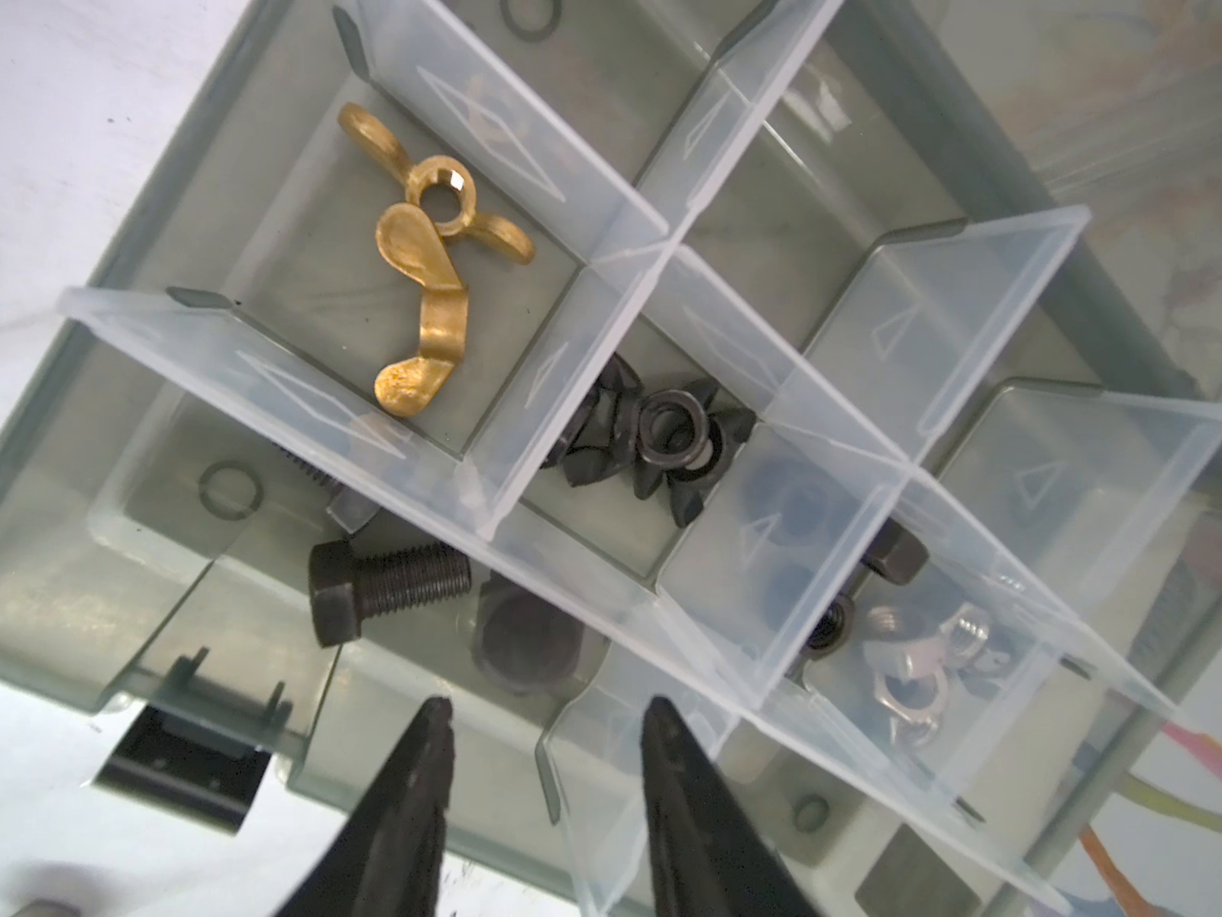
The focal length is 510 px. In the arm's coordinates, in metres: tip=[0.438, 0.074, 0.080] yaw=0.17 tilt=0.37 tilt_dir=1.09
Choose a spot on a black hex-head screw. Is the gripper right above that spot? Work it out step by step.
Black hex-head screw: at (356, 590)
Going straight down, the gripper lands at: (500, 578)
Gap right in the picture ~ -0.039 m
Gap up in the picture ~ 0.010 m, ignoring height (the point only appears below the landing spot because of the viewpoint)
Picture right, in the arm's axes = (cos(yaw), sin(yaw)) = (cos(0.17), sin(0.17)) = (0.986, 0.169)
Picture up, in the arm's axes = (-sin(yaw), cos(yaw)) = (-0.169, 0.986)
Move = gap right * picture right + gap up * picture up = -0.039 * (0.986, 0.169) + 0.010 * (-0.169, 0.986) = (-0.040, 0.003) m
Target = tip + move = (0.438, 0.074) + (-0.040, 0.003) = (0.398, 0.077) m
Length of the move = sqrt((-0.040)**2 + 0.003**2) = 0.040 m
Lined up (within 0.02 m)? 0.040 >= 0.02, so no
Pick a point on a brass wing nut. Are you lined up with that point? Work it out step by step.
Brass wing nut: at (412, 240)
Going straight down, the gripper lands at: (500, 578)
Gap right in the picture ~ -0.023 m
Gap up in the picture ~ 0.089 m
Picture right, in the arm's axes = (cos(yaw), sin(yaw)) = (cos(0.17), sin(0.17)) = (0.986, 0.169)
Picture up, in the arm's axes = (-sin(yaw), cos(yaw)) = (-0.169, 0.986)
Move = gap right * picture right + gap up * picture up = -0.023 * (0.986, 0.169) + 0.089 * (-0.169, 0.986) = (-0.038, 0.084) m
Target = tip + move = (0.438, 0.074) + (-0.038, 0.084) = (0.400, 0.158) m
Length of the move = sqrt((-0.038)**2 + 0.084**2) = 0.092 m
Lined up (within 0.02 m)? 0.092 >= 0.02, so no
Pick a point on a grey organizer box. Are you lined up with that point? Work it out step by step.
Grey organizer box: at (131, 606)
Going straight down, the gripper lands at: (500, 578)
Gap right in the picture ~ -0.086 m
Gap up in the picture ~ 0.012 m, ignoring height (the point only appears below the landing spot because of the viewpoint)
Picture right, in the arm's axes = (cos(yaw), sin(yaw)) = (cos(0.17), sin(0.17)) = (0.986, 0.169)
Picture up, in the arm's axes = (-sin(yaw), cos(yaw)) = (-0.169, 0.986)
Move = gap right * picture right + gap up * picture up = -0.086 * (0.986, 0.169) + 0.012 * (-0.169, 0.986) = (-0.087, -0.003) m
Target = tip + move = (0.438, 0.074) + (-0.087, -0.003) = (0.351, 0.071) m
Length of the move = sqrt((-0.087)**2 + (-0.003)**2) = 0.087 m
Lined up (within 0.02 m)? 0.087 >= 0.02, so no
